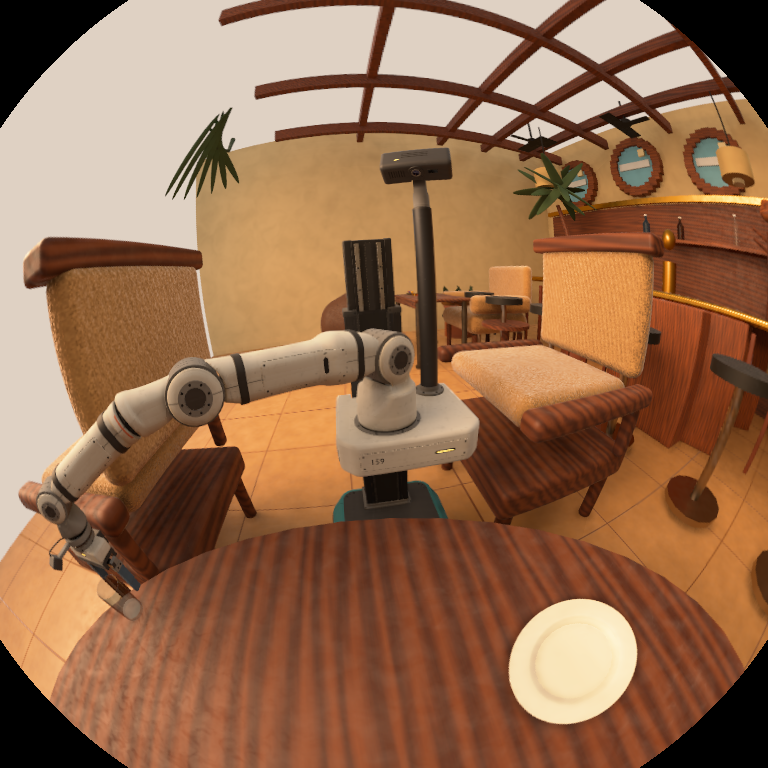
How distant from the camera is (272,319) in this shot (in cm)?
502.7

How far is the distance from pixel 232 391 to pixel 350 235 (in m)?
5.147

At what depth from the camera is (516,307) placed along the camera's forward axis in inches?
122.47

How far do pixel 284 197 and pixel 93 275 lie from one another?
524.2cm

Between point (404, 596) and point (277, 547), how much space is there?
0.318 metres

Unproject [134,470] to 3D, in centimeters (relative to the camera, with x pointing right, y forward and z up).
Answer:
(-59.3, 44.9, -20.6)

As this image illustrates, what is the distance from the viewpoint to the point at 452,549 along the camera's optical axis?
53.2 centimetres

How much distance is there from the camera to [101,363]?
14.81 inches

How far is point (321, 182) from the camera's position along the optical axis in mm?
4211

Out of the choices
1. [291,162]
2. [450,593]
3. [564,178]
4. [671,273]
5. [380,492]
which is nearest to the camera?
[450,593]

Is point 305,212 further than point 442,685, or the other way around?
point 305,212

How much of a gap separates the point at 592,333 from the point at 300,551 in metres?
1.343

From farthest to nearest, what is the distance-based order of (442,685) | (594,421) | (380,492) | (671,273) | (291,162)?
(291,162), (671,273), (380,492), (594,421), (442,685)

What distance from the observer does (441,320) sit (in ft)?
18.215

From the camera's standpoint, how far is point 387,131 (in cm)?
338.1

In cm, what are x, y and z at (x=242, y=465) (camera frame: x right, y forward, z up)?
(-67.1, 116.3, -38.6)

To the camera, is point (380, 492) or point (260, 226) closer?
point (380, 492)

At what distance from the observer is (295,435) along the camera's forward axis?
80.24 inches

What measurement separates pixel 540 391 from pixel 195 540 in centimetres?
121.3

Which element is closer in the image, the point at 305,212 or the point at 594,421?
the point at 594,421

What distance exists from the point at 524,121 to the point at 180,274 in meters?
5.341

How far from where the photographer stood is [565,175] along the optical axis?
8.906 feet

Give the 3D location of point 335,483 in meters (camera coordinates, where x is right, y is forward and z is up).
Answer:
(-0.279, 1.515, -0.573)
